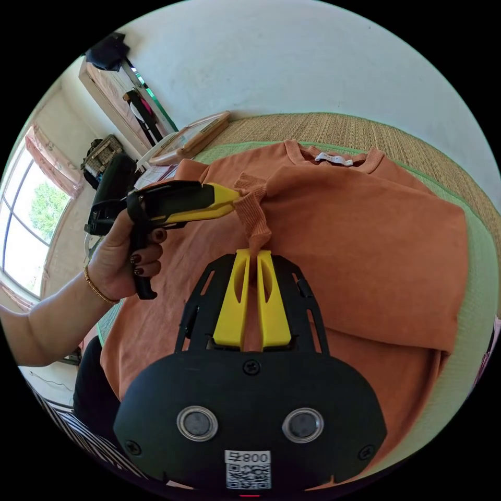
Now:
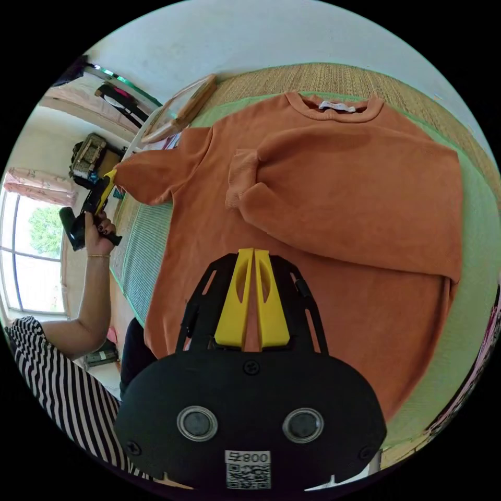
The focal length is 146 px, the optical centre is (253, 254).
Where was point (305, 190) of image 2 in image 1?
[282, 249]
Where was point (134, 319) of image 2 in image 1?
[96, 337]
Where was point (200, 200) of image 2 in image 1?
[179, 238]
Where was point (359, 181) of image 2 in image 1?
[347, 244]
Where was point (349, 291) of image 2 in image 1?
hidden
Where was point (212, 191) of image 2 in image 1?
[192, 231]
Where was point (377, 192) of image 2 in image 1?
[366, 257]
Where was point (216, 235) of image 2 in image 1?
[184, 280]
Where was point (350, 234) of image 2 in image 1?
[328, 306]
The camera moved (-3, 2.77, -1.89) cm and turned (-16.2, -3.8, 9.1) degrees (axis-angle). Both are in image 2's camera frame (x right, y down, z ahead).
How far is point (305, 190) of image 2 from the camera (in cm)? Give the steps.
Match in image 1: (282, 249)
Lens distortion: too large to triangulate
Estimated depth ≈ 19.1 cm
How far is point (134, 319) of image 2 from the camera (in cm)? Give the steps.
Match in image 1: (96, 337)
Lens distortion: too large to triangulate
Estimated depth ≈ 37.1 cm
